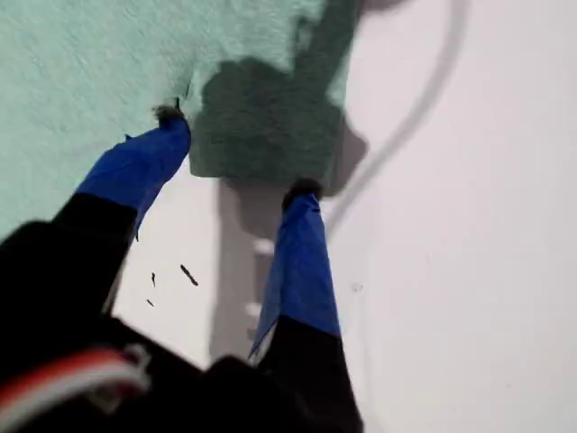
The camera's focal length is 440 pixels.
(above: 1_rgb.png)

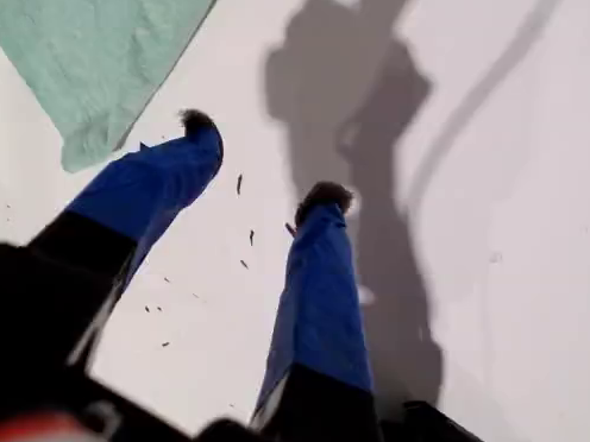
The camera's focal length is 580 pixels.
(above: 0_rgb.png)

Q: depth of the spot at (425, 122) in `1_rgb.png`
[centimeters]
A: Roughly 22.7 centimeters
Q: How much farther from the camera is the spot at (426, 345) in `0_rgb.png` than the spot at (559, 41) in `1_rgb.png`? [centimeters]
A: 11.0 centimeters
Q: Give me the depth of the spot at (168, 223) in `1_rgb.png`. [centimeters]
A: Roughly 27.9 centimeters
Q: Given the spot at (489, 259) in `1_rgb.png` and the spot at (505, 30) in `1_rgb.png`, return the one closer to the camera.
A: The spot at (505, 30) in `1_rgb.png`
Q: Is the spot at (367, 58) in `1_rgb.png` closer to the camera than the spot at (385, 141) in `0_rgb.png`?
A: Yes
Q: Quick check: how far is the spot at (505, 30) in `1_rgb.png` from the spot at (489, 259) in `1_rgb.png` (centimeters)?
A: Roughly 11.8 centimeters
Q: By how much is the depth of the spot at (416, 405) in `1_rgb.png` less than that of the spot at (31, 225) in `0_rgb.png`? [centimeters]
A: 7.7 centimeters
